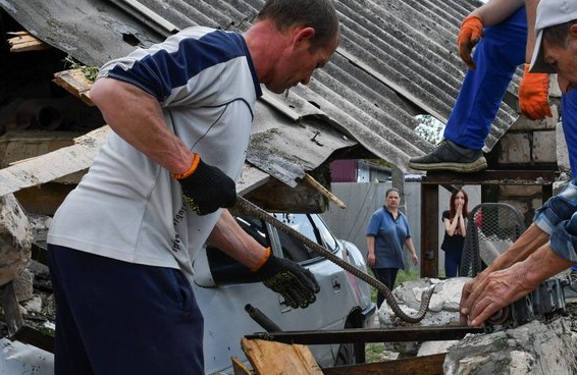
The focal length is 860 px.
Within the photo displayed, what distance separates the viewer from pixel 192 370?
8.62 ft

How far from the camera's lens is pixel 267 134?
4.76 meters

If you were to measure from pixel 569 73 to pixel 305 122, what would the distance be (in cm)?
280

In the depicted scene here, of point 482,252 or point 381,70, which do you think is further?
point 381,70

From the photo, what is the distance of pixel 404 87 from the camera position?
21.5 ft

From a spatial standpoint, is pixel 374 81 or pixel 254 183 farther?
pixel 374 81

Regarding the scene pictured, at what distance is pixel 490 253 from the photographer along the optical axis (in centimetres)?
431

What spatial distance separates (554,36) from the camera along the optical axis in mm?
2393

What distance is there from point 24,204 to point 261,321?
1157mm

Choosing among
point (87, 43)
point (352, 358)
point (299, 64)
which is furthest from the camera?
point (352, 358)

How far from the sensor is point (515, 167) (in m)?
6.72

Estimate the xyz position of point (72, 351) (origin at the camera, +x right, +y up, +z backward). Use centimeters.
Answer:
(-66, -50, -276)

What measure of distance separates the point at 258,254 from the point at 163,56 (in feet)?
3.67

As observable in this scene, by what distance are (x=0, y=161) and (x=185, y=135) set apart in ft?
9.13

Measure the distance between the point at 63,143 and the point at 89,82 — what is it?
82 cm

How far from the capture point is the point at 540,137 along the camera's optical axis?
6938 millimetres

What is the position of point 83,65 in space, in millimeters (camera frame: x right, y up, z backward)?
(-1073, 642, -4630)

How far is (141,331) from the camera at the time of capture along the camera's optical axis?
257 centimetres

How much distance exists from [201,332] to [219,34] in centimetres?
94

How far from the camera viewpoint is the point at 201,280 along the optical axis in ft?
13.6

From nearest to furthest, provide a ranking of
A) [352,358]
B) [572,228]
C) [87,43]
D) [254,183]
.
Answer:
[572,228]
[254,183]
[87,43]
[352,358]

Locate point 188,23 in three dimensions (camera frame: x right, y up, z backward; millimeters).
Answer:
(-661, 1085, -5760)

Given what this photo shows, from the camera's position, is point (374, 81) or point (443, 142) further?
point (374, 81)
